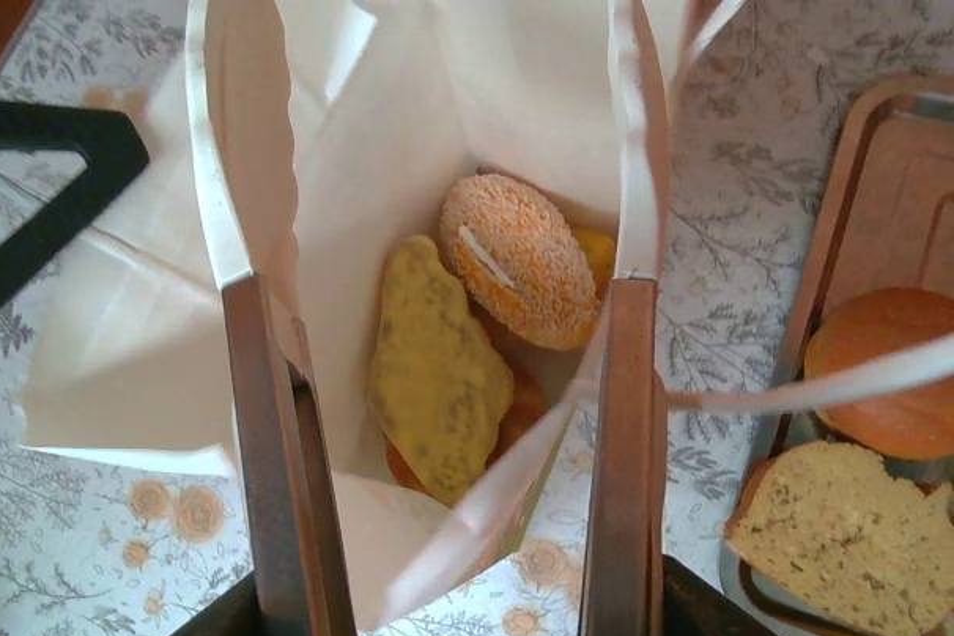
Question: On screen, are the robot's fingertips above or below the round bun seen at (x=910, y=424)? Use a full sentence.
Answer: The robot's fingertips appear below the round bun seen at (x=910, y=424) in the 2D image.

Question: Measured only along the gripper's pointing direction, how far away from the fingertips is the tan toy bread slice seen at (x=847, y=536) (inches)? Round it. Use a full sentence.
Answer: Along where the gripper points, the separation between its tips and the tan toy bread slice seen at (x=847, y=536) is 7in.

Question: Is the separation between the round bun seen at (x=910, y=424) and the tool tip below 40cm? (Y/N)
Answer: Y

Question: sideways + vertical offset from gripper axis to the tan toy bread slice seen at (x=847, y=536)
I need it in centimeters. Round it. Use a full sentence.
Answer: Aligning the claw with the tan toy bread slice seen at (x=847, y=536) in the tool frame takes 21cm to the right and 15cm down.

